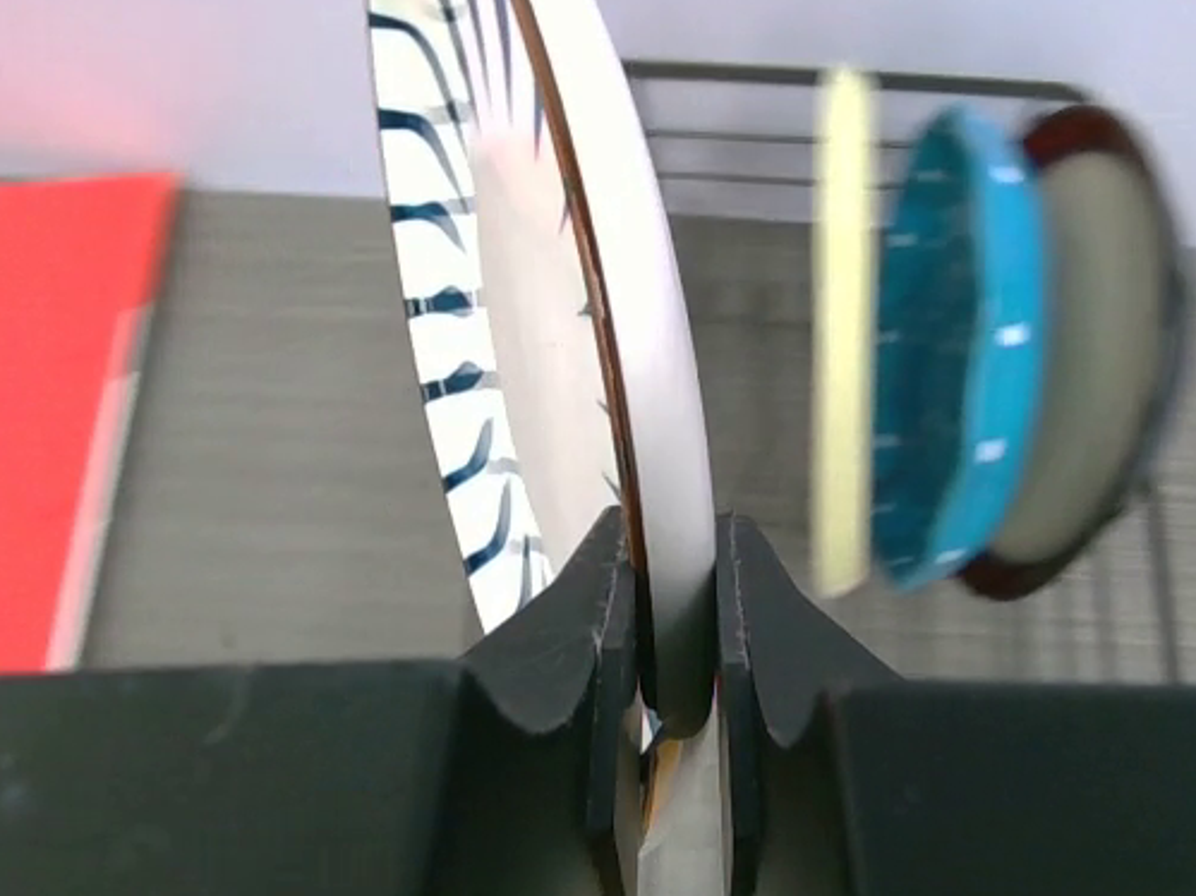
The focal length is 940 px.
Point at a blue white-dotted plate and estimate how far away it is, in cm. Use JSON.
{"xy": [945, 305], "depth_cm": 44.2}
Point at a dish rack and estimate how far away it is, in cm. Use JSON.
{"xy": [763, 180], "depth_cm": 49.2}
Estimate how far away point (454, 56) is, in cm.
20.2
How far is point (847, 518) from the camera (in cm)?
30.5
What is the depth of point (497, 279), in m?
0.23
